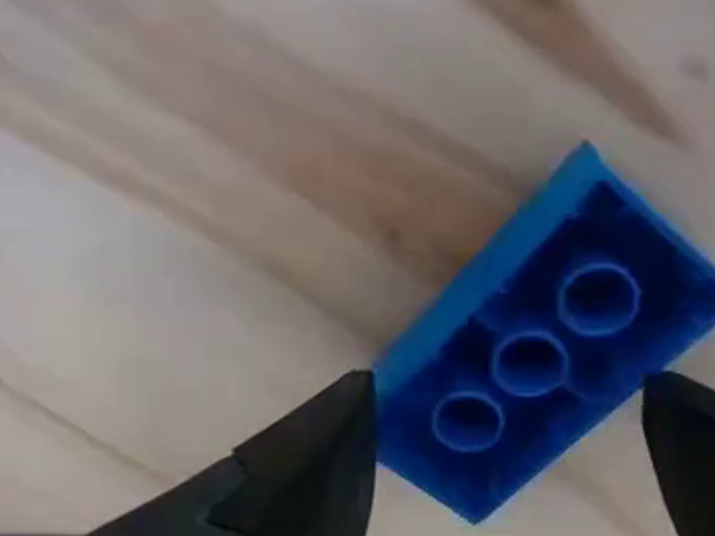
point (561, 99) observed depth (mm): 108
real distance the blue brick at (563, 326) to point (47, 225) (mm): 99
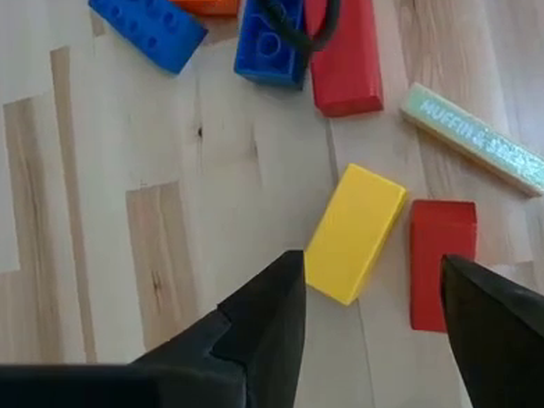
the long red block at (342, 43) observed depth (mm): 205
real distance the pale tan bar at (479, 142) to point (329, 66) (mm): 77
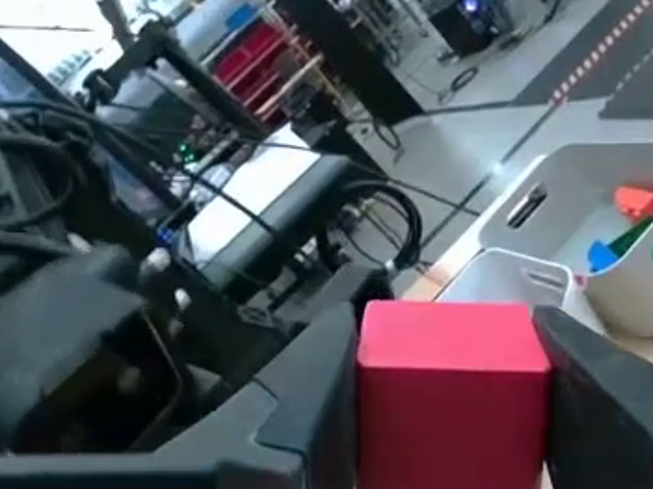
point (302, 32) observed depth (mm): 4297
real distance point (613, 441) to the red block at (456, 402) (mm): 23
